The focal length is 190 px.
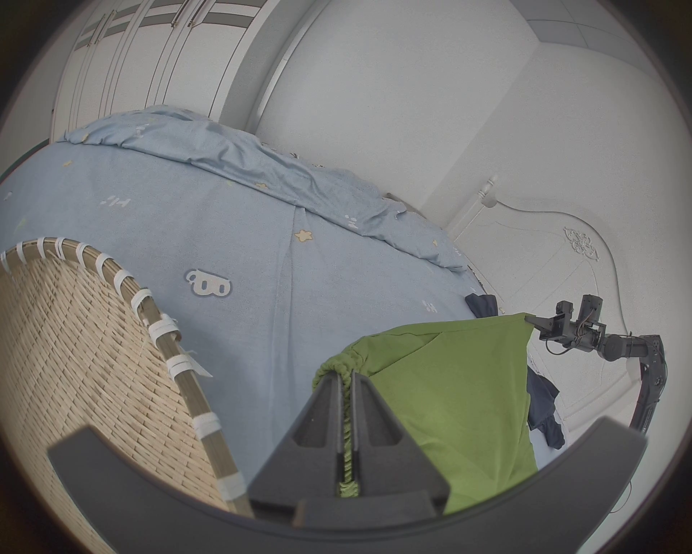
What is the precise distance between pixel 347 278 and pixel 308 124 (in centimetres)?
131.1

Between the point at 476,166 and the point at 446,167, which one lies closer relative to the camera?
the point at 476,166

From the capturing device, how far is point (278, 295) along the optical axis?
0.21m

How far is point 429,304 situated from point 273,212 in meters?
0.38

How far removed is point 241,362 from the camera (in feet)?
0.45

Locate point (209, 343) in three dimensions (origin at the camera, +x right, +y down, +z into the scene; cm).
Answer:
(-11.6, 5.6, 13.3)

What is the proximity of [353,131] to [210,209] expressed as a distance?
1309mm

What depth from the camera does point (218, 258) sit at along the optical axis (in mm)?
198

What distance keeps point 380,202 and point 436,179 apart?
128.7 cm

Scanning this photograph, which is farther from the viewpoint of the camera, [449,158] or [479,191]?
[449,158]

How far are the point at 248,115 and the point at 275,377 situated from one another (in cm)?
146.6

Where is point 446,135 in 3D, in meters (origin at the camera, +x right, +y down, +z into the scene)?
(0.819, -1.163, 1.193)

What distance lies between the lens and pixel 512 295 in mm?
777

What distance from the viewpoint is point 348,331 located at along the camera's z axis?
22.7 centimetres

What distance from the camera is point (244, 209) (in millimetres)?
293

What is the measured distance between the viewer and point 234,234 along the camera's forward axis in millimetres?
240

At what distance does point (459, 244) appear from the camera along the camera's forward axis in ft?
3.77

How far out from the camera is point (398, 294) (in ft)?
1.18

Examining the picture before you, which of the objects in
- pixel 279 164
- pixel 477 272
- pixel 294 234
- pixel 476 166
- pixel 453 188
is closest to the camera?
pixel 294 234

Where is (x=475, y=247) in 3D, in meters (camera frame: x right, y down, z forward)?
(0.816, -0.191, 1.034)

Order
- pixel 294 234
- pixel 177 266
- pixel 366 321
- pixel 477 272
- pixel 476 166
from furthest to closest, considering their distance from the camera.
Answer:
pixel 476 166 → pixel 477 272 → pixel 294 234 → pixel 366 321 → pixel 177 266

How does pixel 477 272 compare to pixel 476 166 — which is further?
pixel 476 166

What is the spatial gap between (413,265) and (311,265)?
347mm
